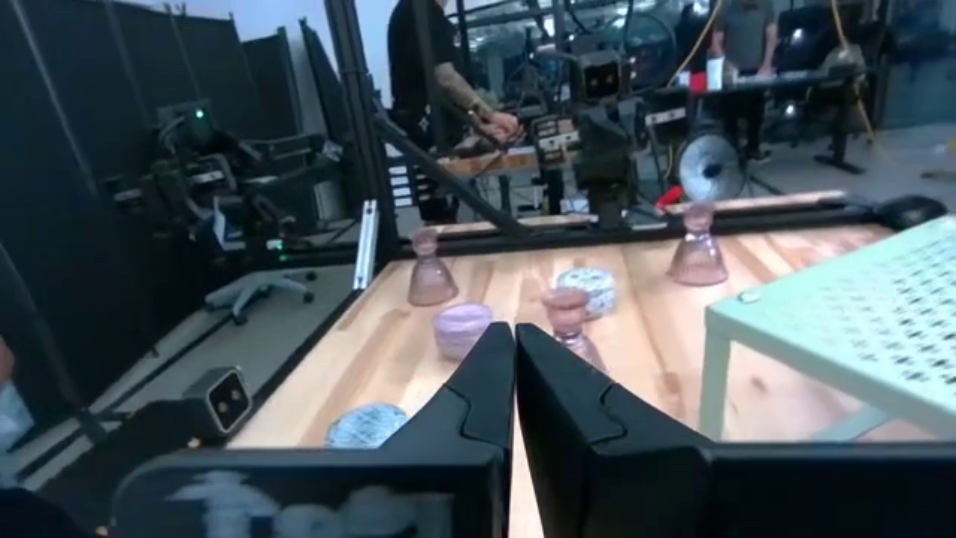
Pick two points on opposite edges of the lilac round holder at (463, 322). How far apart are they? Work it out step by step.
Real size ≈ 6.1 cm
Edge pixels: (439, 351), (476, 303)
Apparent size = sqrt((476 - 439)^2 + (351 - 303)^2) = 61 px
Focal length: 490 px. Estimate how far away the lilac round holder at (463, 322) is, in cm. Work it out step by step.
Distance from the camera = focal length * real size / apparent size = 490 * 6.1 / 61 = 49.0 cm
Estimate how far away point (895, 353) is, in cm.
19.5
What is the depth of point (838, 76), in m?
3.966
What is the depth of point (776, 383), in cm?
39.6
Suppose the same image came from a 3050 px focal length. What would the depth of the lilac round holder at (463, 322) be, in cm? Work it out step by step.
Distance from the camera = focal length * real size / apparent size = 3050 * 6.1 / 61 = 305.0 cm
